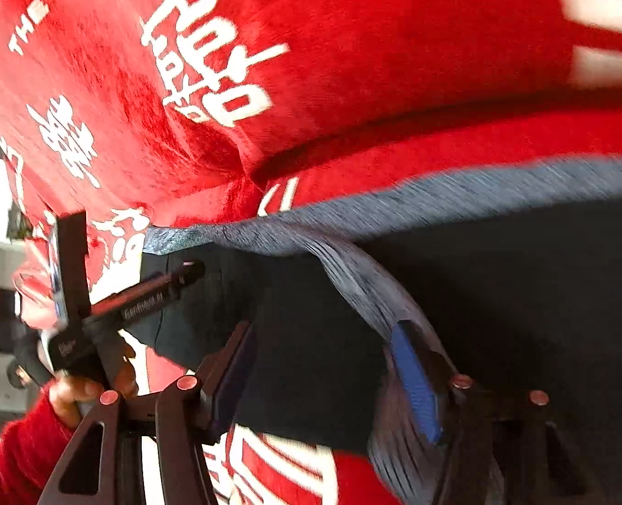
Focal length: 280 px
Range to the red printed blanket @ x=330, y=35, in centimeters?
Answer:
I'd estimate 13.8 cm.
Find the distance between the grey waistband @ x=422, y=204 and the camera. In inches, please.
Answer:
That's 6.8 in.
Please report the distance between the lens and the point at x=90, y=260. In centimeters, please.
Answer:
91.5 cm or so.
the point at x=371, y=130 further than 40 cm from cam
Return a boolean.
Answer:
False
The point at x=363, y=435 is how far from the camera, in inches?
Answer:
It's 6.3 in away.
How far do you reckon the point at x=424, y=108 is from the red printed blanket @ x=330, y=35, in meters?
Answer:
roughly 0.093 m
